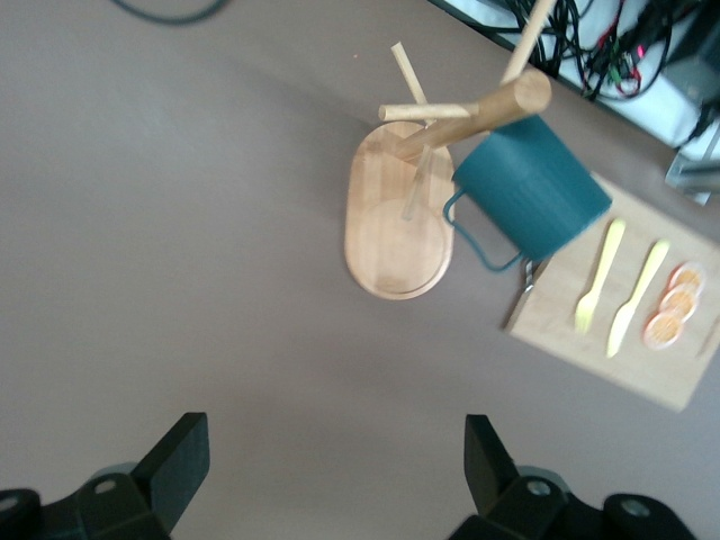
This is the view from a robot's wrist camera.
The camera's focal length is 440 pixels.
Measured from the camera, the point at (108, 293) is 19.8 in away.
Straight-line distance, the point at (636, 95) to the point at (273, 90): 19.2 in.
Relative to the camera, the point at (275, 311) sits at a depth of 21.4 in.
The range from the camera to the point at (199, 56) is 19.1 in.
The camera is separated from the point at (636, 95) by 23.4 in.
Between the point at (371, 206) and the point at (199, 56), the distance is 10.1 in.
